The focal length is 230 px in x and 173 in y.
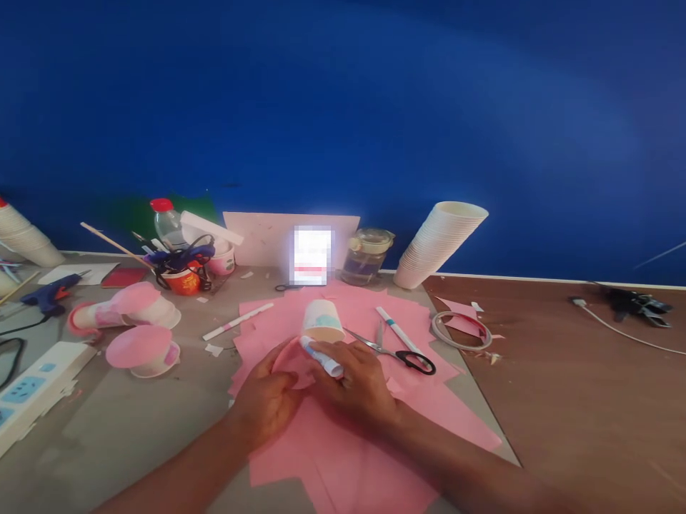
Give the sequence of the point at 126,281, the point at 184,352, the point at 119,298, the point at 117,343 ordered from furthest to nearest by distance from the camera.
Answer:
the point at 126,281, the point at 184,352, the point at 119,298, the point at 117,343

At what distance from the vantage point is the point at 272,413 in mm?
228

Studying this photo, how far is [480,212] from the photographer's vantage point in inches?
15.41

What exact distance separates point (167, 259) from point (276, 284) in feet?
0.731

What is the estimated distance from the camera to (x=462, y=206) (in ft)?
1.283

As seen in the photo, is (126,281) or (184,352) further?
(126,281)

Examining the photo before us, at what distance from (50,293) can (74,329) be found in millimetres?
168

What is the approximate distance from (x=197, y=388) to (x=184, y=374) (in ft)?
0.123

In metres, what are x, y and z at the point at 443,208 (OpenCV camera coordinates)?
(0.147, -0.099, 0.394)

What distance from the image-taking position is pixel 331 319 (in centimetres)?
35.1

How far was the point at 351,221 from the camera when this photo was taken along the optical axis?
1.429ft

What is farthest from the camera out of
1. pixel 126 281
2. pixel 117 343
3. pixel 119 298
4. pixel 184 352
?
pixel 126 281

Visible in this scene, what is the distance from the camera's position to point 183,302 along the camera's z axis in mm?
392

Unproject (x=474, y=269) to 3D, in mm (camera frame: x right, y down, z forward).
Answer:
(621, 81, 1301)

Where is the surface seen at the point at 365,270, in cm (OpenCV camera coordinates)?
(4.1, 3.5, 47.0)

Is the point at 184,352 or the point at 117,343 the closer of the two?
the point at 117,343

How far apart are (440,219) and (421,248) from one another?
0.072 metres

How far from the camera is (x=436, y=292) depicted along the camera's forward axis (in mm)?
534

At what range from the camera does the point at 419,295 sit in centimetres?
51.9

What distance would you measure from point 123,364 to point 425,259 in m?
0.492

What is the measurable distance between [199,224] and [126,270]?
0.277m

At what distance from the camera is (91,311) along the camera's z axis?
0.286m
